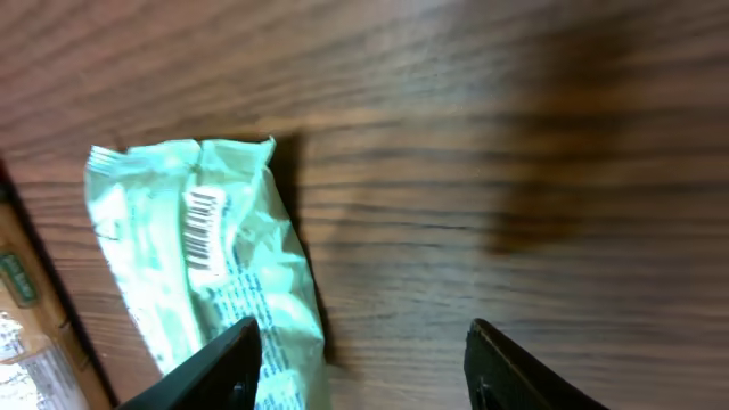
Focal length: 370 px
Which is farther away in this picture, the spot at pixel column 609, row 66 or the spot at pixel column 305, row 246?
a: the spot at pixel column 609, row 66 b: the spot at pixel column 305, row 246
Answer: b
Estimate how far from the lens the spot at pixel column 39, row 309 is.
a: 98 mm b: 361 mm c: 189 mm
Answer: c
Distance of the spot at pixel column 39, row 309 relative to the spot at pixel column 609, row 66?
a: 260 mm b: 56 mm c: 26 mm d: 120 mm
Answer: a
